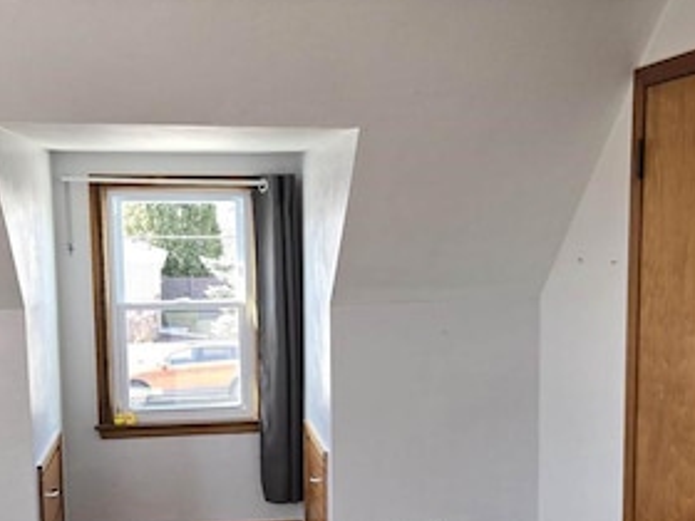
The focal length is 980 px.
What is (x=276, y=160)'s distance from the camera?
14.9ft

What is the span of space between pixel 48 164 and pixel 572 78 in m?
2.41

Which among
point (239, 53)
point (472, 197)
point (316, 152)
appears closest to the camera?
point (239, 53)

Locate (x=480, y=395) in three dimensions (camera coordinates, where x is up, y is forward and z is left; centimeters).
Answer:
(-54, 381, -53)

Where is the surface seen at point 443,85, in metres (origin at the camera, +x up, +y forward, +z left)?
(0.53, 3.01, -0.29)

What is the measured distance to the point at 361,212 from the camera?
11.1ft

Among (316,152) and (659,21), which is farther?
(316,152)

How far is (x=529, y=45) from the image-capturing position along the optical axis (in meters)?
2.94

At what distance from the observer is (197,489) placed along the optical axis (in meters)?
4.69

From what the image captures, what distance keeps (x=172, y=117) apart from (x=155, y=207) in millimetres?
1638

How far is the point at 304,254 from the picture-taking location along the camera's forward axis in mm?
4507

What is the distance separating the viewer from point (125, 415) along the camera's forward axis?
467 cm

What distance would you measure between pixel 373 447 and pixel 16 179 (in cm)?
166

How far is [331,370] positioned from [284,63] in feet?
4.27

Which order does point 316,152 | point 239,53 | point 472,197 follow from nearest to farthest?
point 239,53
point 472,197
point 316,152

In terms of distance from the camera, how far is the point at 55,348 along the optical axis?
4414 millimetres

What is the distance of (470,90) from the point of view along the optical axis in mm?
3041

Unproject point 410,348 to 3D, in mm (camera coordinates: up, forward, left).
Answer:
(-345, 3766, -248)

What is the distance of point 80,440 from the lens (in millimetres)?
4626

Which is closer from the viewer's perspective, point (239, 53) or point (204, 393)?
point (239, 53)

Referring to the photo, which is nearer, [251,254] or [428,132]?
[428,132]

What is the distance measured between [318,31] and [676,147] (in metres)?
1.06

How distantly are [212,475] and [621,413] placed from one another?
229cm
